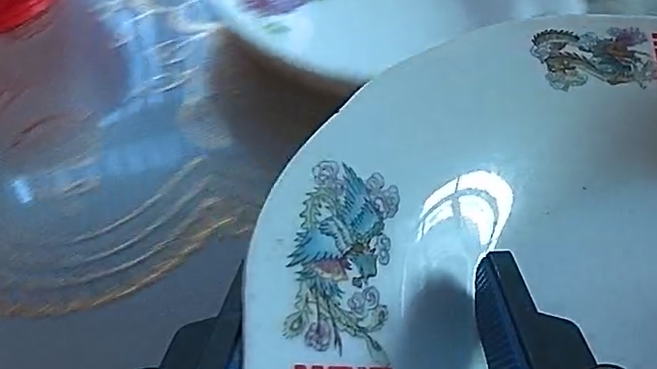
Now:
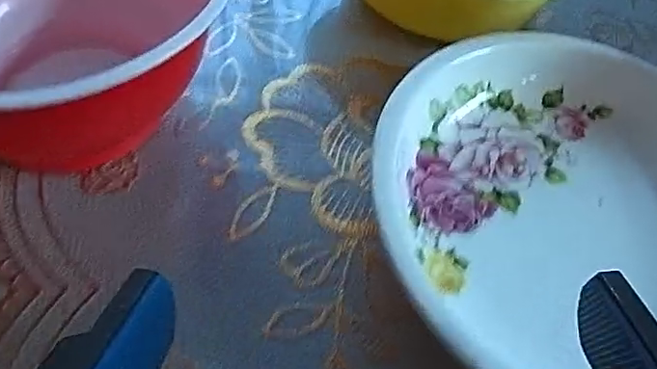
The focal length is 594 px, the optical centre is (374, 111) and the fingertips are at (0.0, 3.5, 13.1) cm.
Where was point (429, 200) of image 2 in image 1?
out of view
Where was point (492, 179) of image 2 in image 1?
out of view
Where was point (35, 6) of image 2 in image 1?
out of view
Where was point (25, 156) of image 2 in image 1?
out of view
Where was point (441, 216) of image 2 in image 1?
[265, 6]
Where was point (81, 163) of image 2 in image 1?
[7, 20]
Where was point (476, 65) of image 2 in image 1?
out of view
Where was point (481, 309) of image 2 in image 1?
[300, 52]
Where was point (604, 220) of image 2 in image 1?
out of view
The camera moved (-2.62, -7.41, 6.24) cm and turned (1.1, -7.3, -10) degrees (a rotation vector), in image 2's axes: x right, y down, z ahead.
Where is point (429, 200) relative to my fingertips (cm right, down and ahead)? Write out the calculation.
Match in image 1: out of view, so can't triangulate
Depth by eye ≈ 17.8 cm
Right of the camera = (x - centre x) · depth / focal length = (429 - 374) · 17.8 / 594 = 1.6 cm
Down from the camera = (y - centre y) · depth / focal length = (200 - 111) · 17.8 / 594 = 2.7 cm
Offset = (right, down, depth) - fingertips = (1.6, 2.7, 17.8) - (0.0, 3.5, 13.1) = (1.6, -0.8, 4.7) cm
If I closed now, would that point be between the fingertips? no
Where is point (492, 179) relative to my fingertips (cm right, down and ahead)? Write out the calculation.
Match in image 1: out of view, so can't triangulate
Depth by eye ≈ 19.1 cm
Right of the camera = (x - centre x) · depth / focal length = (492 - 374) · 19.1 / 594 = 3.8 cm
Down from the camera = (y - centre y) · depth / focal length = (179 - 111) · 19.1 / 594 = 2.2 cm
Offset = (right, down, depth) - fingertips = (3.8, 2.2, 19.1) - (0.0, 3.5, 13.1) = (3.8, -1.3, 6.0) cm
If I closed now, would that point be between the fingertips? no
